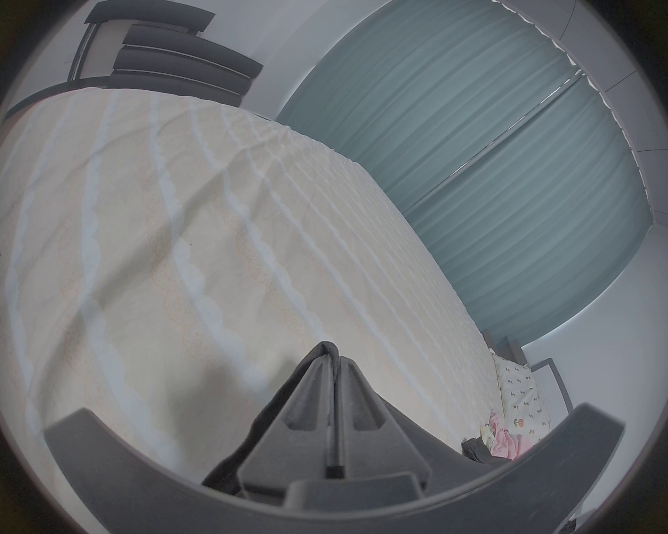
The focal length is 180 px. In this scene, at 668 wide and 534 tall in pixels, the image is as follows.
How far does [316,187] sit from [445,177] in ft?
4.159

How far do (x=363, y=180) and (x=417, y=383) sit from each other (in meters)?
0.823

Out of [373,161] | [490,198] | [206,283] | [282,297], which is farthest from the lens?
[373,161]

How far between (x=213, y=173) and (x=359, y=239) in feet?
0.912

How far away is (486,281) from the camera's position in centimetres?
119.4

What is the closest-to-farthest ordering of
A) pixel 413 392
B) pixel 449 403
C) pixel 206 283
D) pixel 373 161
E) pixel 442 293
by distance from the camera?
pixel 206 283 → pixel 413 392 → pixel 449 403 → pixel 442 293 → pixel 373 161

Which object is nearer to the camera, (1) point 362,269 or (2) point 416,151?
(1) point 362,269

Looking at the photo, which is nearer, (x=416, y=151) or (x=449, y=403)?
(x=449, y=403)

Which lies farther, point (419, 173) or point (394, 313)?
point (419, 173)

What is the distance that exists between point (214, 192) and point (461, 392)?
611 mm

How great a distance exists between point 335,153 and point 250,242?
2.491ft

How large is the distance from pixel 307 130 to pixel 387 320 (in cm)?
197.3

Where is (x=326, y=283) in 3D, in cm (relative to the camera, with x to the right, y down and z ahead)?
(-0.8, 2.0, 22.3)

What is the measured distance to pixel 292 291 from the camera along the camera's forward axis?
17.9 centimetres

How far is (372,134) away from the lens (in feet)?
4.255

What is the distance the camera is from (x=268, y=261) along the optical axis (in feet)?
0.586

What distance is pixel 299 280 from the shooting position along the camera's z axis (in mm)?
195

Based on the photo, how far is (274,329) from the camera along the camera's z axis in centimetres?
14.5

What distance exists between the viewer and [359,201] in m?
0.541

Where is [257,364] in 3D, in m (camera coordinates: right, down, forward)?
(-0.057, 0.073, 0.119)

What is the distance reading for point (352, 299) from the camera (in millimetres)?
241

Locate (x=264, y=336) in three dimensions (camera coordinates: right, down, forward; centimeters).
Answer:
(-5.6, 5.6, 13.5)

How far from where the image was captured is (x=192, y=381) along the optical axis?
83 mm
